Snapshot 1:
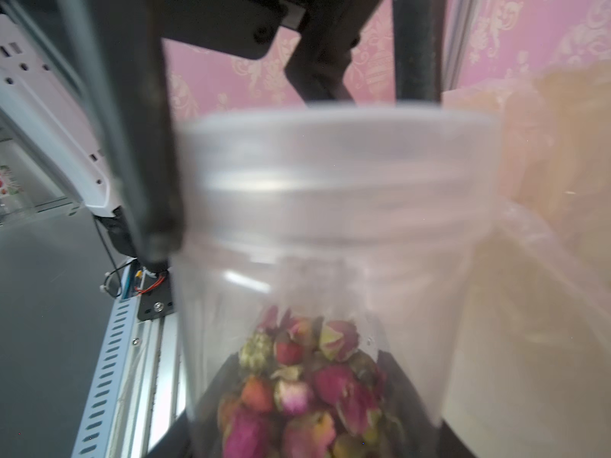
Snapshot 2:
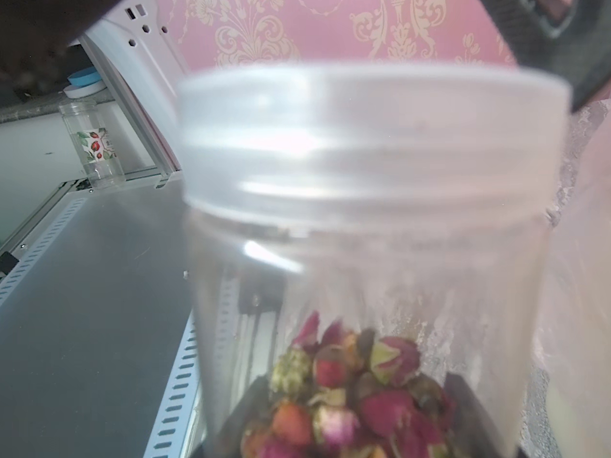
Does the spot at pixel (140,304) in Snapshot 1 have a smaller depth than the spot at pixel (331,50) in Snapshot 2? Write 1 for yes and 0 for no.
1
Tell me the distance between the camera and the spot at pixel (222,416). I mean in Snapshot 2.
About 37 centimetres.
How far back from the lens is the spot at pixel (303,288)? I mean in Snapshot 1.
About 7 centimetres.
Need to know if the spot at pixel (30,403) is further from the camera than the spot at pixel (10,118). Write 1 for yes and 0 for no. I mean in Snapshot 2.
0
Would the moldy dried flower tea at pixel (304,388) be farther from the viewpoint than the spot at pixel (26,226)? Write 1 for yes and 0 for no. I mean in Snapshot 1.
0
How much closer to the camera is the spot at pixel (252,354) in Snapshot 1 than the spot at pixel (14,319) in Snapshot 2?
51 centimetres.
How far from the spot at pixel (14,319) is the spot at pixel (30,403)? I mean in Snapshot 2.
About 17 centimetres.
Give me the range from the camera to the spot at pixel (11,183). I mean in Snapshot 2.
About 95 centimetres.
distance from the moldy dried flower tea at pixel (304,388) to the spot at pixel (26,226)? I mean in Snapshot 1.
About 86 centimetres.
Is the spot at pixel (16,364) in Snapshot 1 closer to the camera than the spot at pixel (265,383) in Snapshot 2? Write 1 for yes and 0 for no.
0
